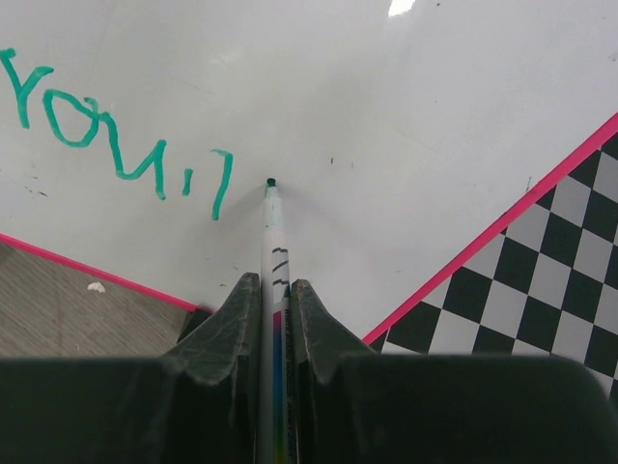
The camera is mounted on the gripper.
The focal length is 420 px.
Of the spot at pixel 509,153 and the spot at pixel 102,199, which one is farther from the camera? Looks like the spot at pixel 102,199.
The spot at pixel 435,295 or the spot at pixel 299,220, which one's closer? Looks like the spot at pixel 299,220.
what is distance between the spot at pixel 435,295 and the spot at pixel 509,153 Close to 160 mm.
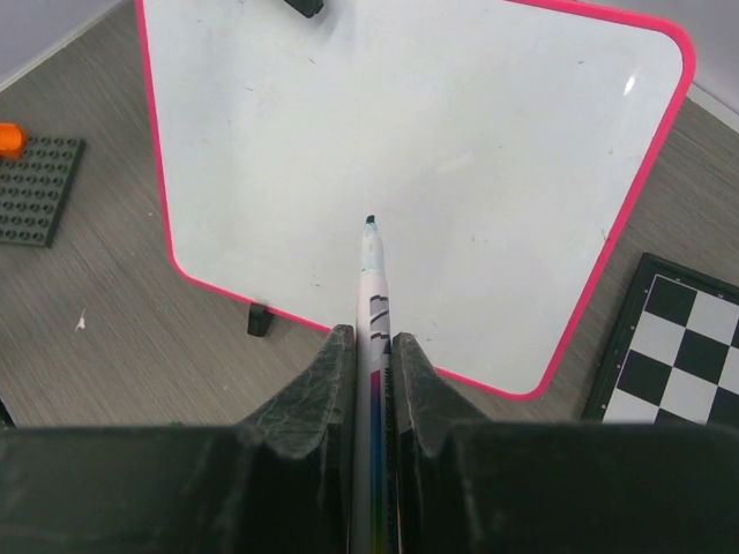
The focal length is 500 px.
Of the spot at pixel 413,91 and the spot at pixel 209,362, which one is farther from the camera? Looks like the spot at pixel 209,362.
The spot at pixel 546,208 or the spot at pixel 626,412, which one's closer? Looks like the spot at pixel 546,208.
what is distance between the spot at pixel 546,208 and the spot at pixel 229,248 Close to 263 mm.
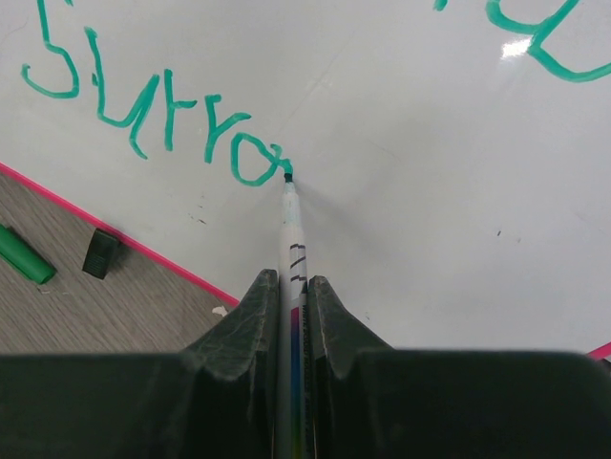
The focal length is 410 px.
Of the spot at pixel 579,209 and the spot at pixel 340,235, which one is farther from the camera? Looks like the spot at pixel 340,235.
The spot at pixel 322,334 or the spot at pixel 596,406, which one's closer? Looks like the spot at pixel 596,406.
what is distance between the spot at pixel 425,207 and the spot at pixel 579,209 Close to 58 mm.
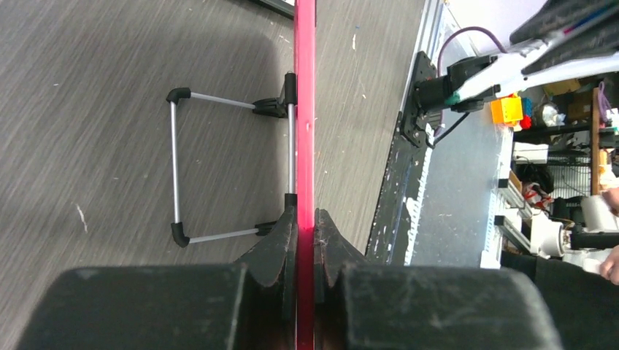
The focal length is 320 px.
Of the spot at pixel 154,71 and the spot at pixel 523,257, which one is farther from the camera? Looks like the spot at pixel 523,257.
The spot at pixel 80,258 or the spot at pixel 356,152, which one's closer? Looks like the spot at pixel 80,258.
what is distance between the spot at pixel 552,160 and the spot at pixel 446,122 Close to 3371 mm.
